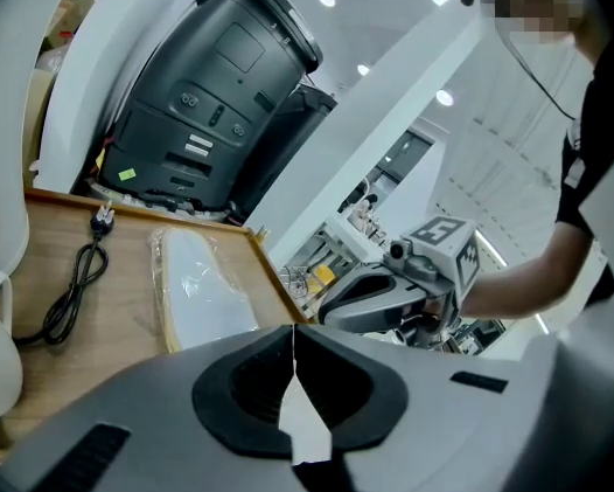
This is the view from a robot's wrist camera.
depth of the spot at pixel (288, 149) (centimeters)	94.9
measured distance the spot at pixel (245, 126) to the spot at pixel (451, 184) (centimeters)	434.0
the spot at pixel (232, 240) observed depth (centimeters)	35.6
